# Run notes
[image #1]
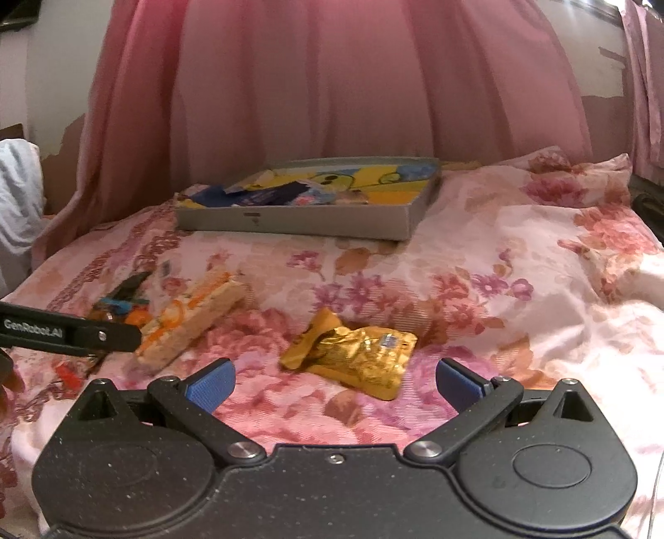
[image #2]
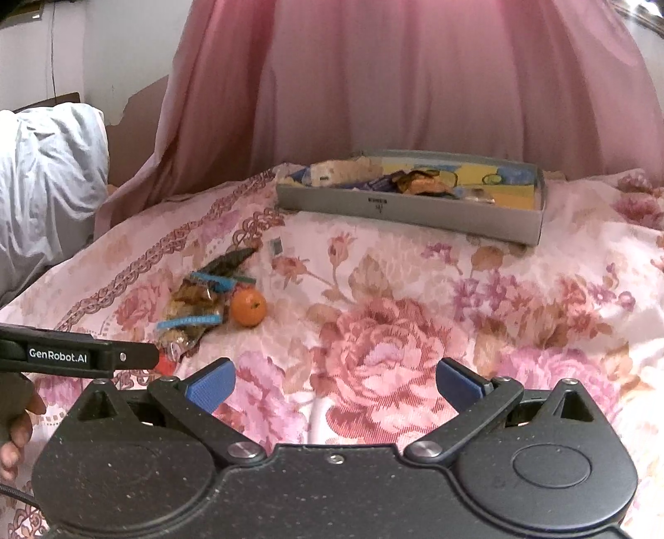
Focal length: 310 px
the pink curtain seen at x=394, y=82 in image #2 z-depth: 21 inches.
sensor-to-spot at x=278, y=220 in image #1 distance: 13 inches.
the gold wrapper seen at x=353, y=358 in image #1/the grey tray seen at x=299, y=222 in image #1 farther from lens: The grey tray.
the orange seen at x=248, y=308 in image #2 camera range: 11 inches.
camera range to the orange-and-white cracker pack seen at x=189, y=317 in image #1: 10 inches.
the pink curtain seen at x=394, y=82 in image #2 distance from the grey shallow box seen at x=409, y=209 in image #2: 16 inches.
